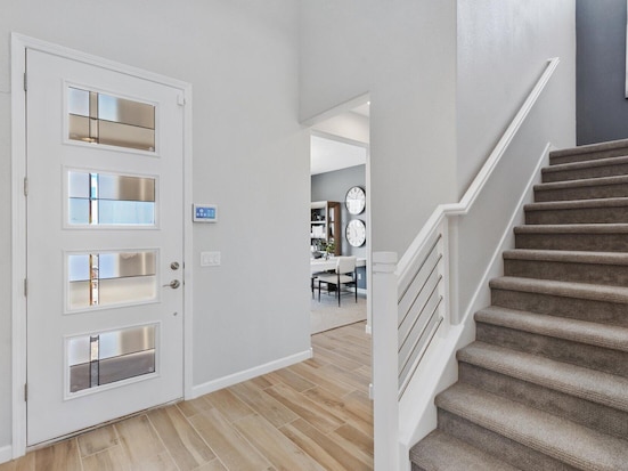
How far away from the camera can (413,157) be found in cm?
217

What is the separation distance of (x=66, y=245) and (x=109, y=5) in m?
1.64

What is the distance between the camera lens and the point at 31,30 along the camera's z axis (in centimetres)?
194

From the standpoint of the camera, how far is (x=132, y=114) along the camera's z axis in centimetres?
230

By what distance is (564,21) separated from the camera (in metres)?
3.46

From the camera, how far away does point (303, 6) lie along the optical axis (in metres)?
3.15

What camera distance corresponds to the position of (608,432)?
4.27 ft

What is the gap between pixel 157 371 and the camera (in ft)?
7.79

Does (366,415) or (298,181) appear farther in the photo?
(298,181)

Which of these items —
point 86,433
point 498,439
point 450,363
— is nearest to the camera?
point 498,439

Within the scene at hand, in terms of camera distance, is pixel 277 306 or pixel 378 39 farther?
pixel 277 306

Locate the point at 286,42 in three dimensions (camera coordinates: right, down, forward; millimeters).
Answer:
(-263, -1874, 3112)

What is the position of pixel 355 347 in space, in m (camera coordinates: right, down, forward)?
(0.47, 1.27, 3.61)

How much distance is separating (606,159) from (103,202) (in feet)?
12.6

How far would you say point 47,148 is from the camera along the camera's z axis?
78.2 inches

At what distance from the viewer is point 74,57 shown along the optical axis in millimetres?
2064

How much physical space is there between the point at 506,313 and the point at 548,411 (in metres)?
0.58

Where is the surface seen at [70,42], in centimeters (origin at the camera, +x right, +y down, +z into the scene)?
(-154, -122, 206)

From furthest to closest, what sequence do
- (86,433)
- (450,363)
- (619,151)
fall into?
(619,151), (86,433), (450,363)

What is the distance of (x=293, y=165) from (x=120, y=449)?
251cm

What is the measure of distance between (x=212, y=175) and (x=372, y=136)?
4.34 ft

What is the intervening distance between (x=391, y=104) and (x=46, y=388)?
9.54 ft

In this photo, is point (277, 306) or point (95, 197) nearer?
point (95, 197)
